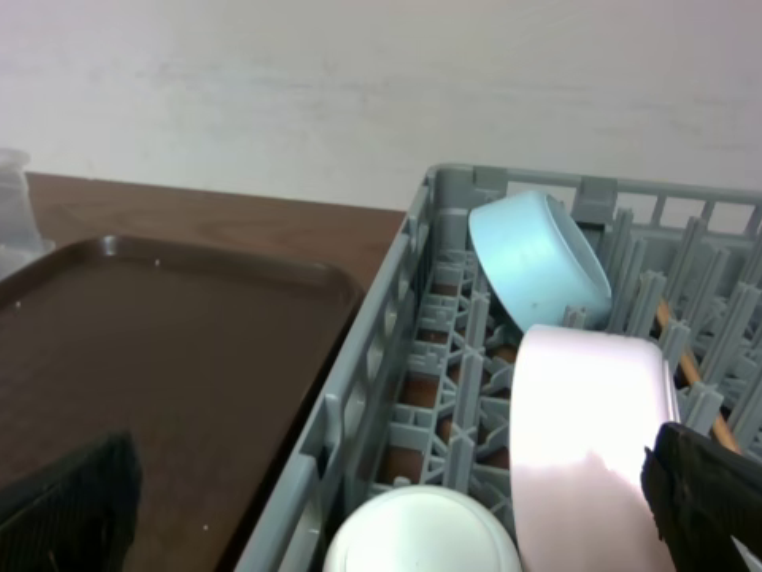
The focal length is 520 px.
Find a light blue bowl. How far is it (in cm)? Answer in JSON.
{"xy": [532, 247], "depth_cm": 31.8}
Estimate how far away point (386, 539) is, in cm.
15.3
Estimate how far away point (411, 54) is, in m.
0.54
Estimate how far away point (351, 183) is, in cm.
62.0
